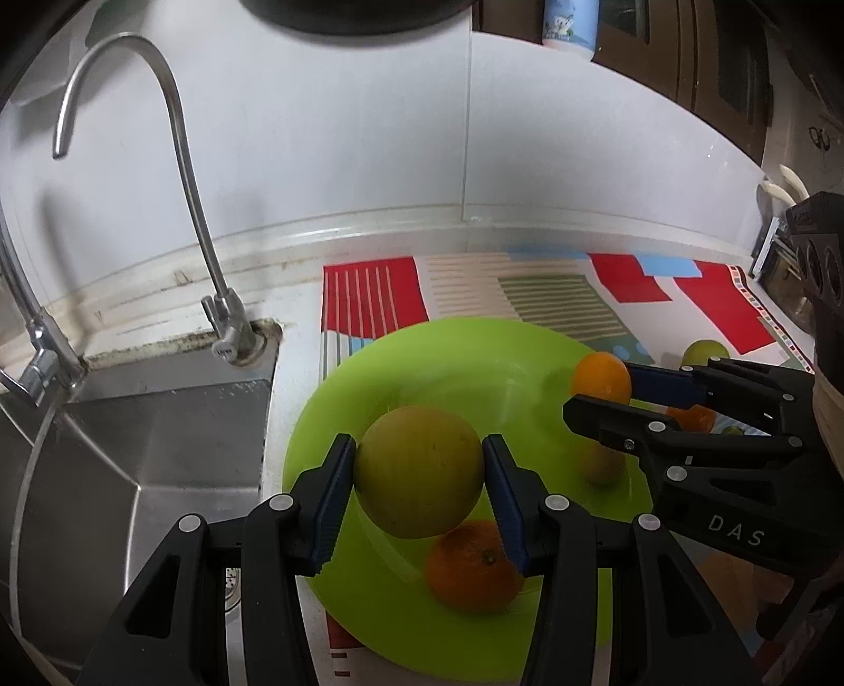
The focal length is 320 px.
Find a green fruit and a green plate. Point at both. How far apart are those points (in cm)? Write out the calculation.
Green fruit: at (420, 458), depth ~ 9.6 cm
Green plate: at (496, 372), depth ~ 21.2 cm
Gap in the image plane ~ 5.6 cm
Depth gap = 21.2 - 9.6 = 11.6 cm
Distance = sqrt(gap in the image plane**2 + depth gap**2) = sqrt(5.6**2 + 11.6**2) = 12.9 cm
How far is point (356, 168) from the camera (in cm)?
26.0
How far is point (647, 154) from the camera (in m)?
0.269
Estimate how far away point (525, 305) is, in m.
0.280
